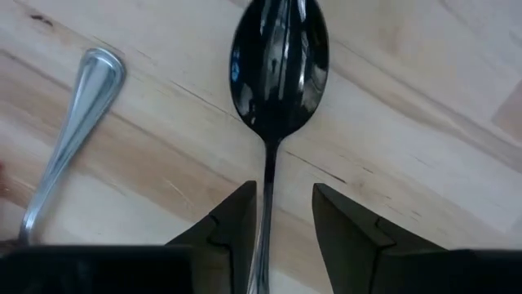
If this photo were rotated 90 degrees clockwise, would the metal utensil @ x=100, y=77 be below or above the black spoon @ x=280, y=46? above
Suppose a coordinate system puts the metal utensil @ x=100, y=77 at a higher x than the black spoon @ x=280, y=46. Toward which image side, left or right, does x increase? left
